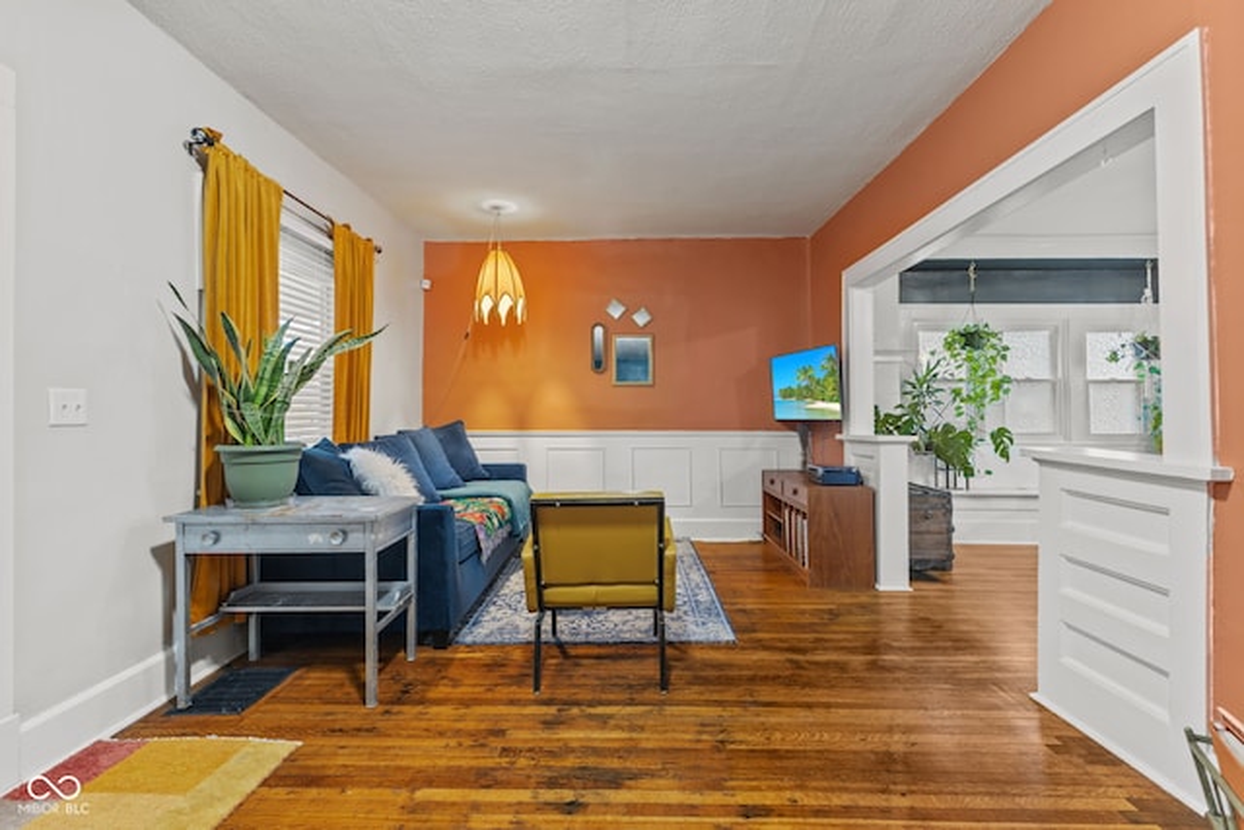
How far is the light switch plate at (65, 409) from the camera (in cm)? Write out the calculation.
Edge pixels: (48, 407), (87, 407)
Actual size: about 12.8 cm
Apparent size = 87 - 48 = 39 px
Focal length: about 590 px
Depth = focal length * actual size / apparent size = 590 * 12.8 / 39 = 193.6 cm
